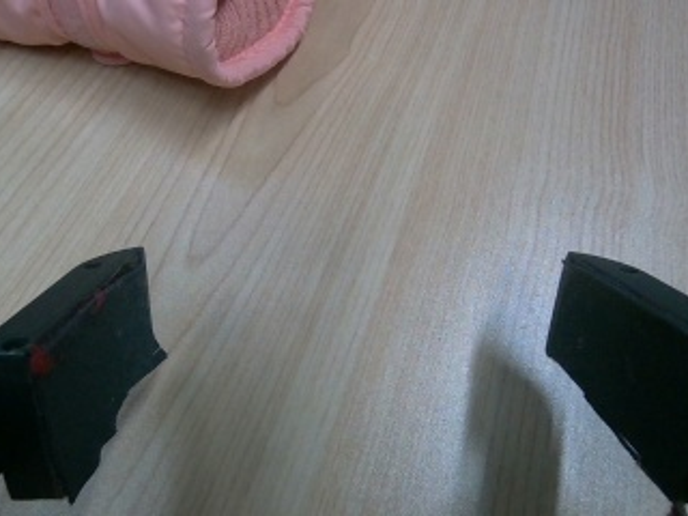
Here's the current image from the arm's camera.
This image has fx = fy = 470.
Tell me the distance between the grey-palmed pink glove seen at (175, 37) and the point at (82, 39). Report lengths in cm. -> Approximately 4.2 cm.
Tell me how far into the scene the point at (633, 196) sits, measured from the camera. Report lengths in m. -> The point at (633, 196) sits about 0.135 m away.
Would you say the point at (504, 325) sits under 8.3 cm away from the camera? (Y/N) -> N
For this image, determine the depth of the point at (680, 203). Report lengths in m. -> Roughly 0.134 m.
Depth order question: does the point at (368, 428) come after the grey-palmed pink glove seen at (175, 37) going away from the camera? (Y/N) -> N
